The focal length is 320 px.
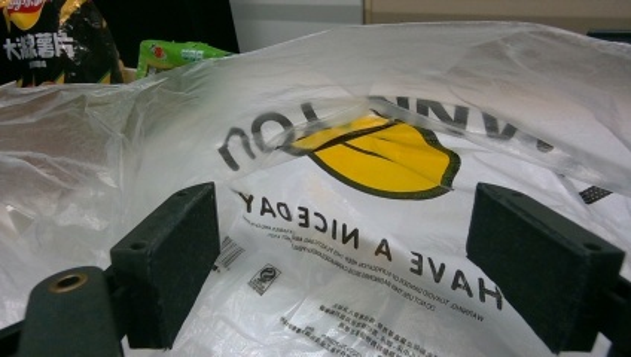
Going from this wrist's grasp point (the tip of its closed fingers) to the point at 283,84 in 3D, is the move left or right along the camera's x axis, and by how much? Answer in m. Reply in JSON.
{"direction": "left", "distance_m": 0.024}

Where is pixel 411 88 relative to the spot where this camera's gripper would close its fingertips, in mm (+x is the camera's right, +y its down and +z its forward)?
(36, -49, 39)

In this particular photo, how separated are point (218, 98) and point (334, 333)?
14.9cm

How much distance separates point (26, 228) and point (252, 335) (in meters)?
0.134

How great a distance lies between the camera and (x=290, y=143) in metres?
0.188

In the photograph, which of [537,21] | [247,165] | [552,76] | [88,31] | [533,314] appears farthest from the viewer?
[537,21]

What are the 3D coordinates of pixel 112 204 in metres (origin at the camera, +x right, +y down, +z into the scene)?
(-0.101, 0.013, 0.160)

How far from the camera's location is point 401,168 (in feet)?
0.639

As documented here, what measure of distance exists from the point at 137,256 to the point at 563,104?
0.145 m

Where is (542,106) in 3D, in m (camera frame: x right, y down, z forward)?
(0.088, -0.028, 0.124)

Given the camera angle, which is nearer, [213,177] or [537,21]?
[213,177]

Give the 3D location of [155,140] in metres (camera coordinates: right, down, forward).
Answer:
(-0.081, -0.019, 0.163)

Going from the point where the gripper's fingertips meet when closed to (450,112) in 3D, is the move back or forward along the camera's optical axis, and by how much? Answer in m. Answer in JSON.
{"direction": "forward", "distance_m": 0.041}

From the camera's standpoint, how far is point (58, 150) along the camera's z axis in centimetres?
15.6

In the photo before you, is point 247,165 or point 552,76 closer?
point 552,76

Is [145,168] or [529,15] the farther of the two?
[529,15]

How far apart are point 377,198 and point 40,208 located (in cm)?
18.8

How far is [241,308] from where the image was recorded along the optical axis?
214mm

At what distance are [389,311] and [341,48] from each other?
0.154m

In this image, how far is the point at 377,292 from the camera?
20.8 centimetres

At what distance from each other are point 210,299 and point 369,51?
0.613ft

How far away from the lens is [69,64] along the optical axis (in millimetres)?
324

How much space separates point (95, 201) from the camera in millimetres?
159

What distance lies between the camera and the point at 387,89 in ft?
0.518

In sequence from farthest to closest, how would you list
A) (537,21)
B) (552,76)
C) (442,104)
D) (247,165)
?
(537,21), (247,165), (442,104), (552,76)

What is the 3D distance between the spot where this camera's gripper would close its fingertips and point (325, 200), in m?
0.118

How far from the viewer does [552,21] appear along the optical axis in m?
1.121
